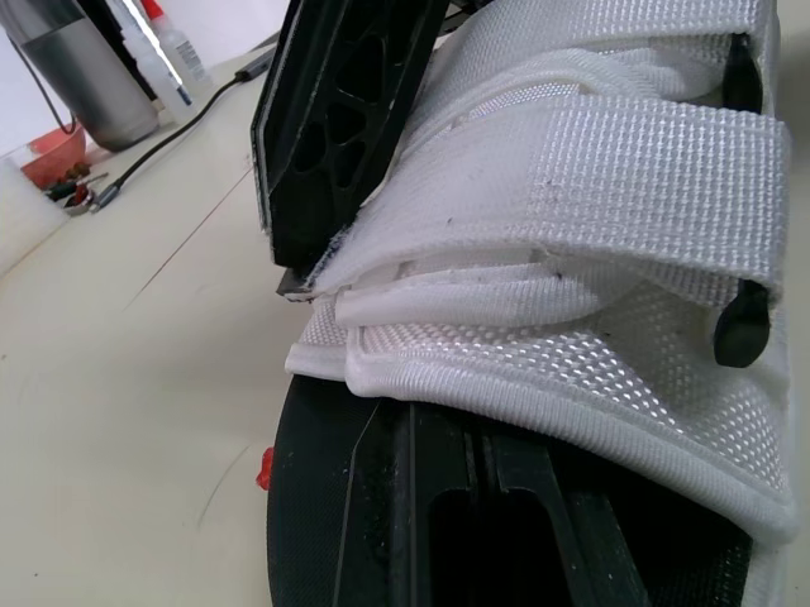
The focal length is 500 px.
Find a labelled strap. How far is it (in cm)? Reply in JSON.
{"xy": [603, 177], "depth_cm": 6.3}
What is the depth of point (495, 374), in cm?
6.0
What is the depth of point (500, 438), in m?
0.061
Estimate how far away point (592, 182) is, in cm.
6.3
